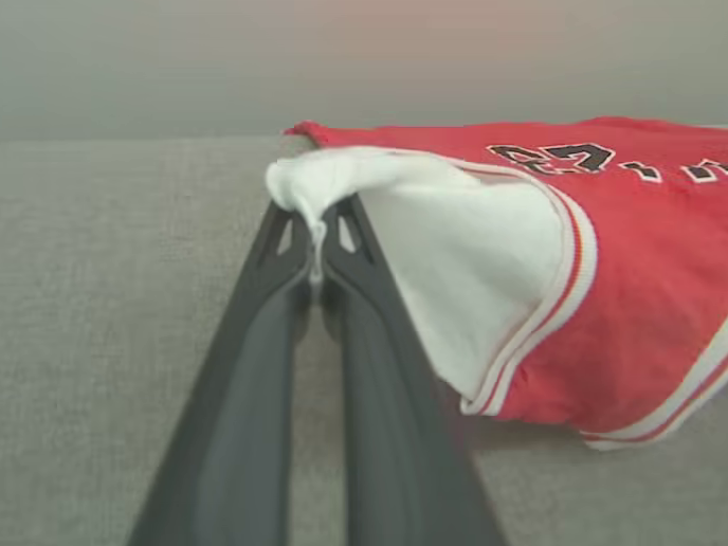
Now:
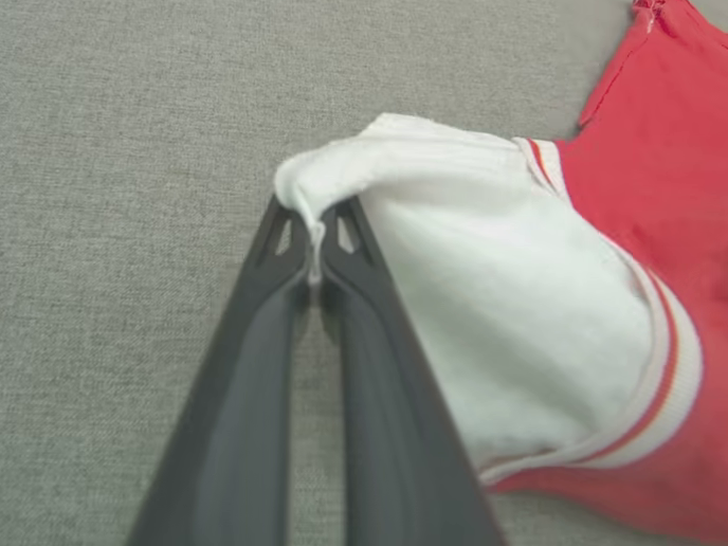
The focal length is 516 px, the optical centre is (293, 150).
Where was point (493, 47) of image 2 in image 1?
hidden
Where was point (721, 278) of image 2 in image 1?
out of view
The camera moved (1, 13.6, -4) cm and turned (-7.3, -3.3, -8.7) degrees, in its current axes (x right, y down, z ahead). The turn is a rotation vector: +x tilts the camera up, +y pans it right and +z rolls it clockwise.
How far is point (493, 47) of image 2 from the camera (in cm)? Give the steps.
Same point in image 1: hidden, so can't triangulate
Estimated depth ~ 29.2 cm
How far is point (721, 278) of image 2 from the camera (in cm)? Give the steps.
Same point in image 1: out of view, so can't triangulate
Estimated depth ~ 19.8 cm
